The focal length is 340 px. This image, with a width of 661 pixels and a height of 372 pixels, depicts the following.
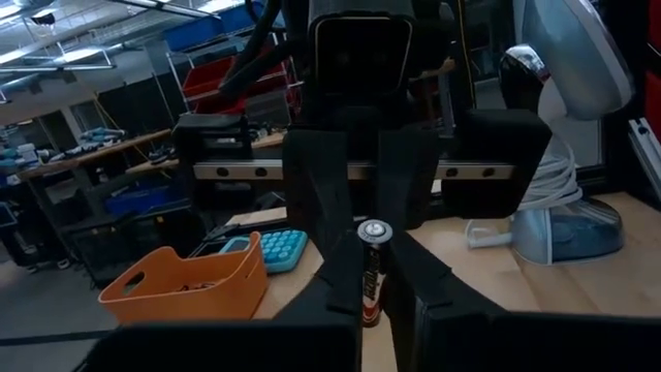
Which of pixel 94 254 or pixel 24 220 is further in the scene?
pixel 24 220

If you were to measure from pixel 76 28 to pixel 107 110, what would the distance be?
1.105 meters

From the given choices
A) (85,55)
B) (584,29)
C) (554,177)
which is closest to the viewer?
(584,29)

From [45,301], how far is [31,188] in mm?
990

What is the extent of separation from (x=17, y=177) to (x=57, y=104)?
204.2cm

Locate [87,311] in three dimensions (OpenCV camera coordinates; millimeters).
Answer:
(-1692, 843, 2280)

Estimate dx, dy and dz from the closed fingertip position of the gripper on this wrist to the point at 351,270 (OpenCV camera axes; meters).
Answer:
(-0.006, -0.001, -0.033)

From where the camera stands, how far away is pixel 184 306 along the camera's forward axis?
0.406 metres

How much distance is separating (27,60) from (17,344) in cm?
388.7

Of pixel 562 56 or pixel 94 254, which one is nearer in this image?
pixel 562 56

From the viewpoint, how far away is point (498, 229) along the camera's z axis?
47.4cm

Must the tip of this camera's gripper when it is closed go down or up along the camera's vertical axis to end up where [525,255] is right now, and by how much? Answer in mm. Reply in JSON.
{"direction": "down", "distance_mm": 64}

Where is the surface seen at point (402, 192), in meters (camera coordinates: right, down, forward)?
(0.030, 0.001, 0.143)

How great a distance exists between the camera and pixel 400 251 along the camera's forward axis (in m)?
0.087

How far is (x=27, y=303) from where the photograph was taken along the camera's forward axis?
8.685 ft

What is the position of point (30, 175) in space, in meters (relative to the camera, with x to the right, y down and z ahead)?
(-2.553, -0.119, 2.793)

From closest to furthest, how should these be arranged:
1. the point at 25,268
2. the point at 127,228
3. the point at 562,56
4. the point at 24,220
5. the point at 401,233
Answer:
1. the point at 401,233
2. the point at 562,56
3. the point at 127,228
4. the point at 24,220
5. the point at 25,268

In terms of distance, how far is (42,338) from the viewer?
6.905 feet

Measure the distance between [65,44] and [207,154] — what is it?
5.505 metres

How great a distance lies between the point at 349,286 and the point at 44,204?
12.499 ft

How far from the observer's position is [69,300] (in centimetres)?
251.3

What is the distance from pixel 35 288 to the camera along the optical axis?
2882 mm

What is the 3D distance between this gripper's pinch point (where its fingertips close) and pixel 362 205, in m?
0.067

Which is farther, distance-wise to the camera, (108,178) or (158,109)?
(158,109)

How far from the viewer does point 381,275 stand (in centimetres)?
9.3

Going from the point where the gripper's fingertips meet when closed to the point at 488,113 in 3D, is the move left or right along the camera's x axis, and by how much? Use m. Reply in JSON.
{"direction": "right", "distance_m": 0.070}

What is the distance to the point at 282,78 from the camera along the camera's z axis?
10.530 feet
